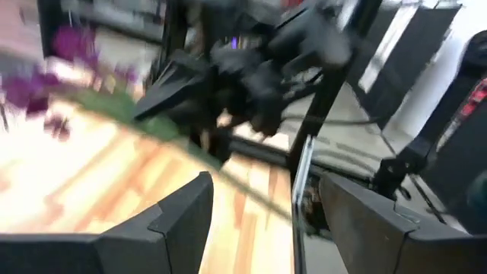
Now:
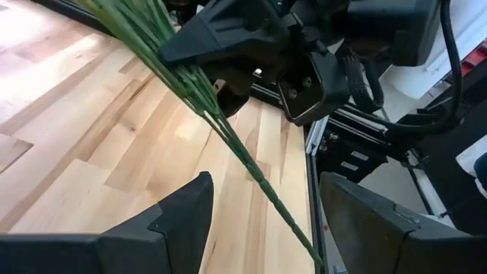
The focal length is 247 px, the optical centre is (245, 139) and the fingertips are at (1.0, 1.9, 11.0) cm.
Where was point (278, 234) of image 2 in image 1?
[262, 271]
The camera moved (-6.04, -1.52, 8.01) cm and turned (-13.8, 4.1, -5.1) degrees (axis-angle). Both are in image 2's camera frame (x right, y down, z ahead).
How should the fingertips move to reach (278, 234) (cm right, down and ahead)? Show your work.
Match in image 1: (262, 271)
Lens distortion: small
Corrected for the turn = (262, 271) rotated by (13.8, -4.1, 5.1) degrees = (235, 202)
Shift in x = 235 - 278 = -43 px
Pixels from centre = 235 - 245 = -10 px
Depth = (focal length · move right - pixels from centre · move ahead) / shift = (247 · (-6.04) - (-10) · 8.01) / (-43) = (-1491.88 - (-80.1)) / (-43) = -1411.78 / (-43) = 32.8 cm
Right of the camera = (x - centre x) · depth / focal length = (278 - 245) · 32.8 / 247 = 4.4 cm
Down from the camera = (y - centre y) · depth / focal length = (234 - 139) · 32.8 / 247 = 12.6 cm
From the fingertips = (right, down, depth) - fingertips = (4.4, 12.6, 32.8) - (1.0, 1.9, 11.0) = (3.4, 10.7, 21.8) cm
Between the fingers? no
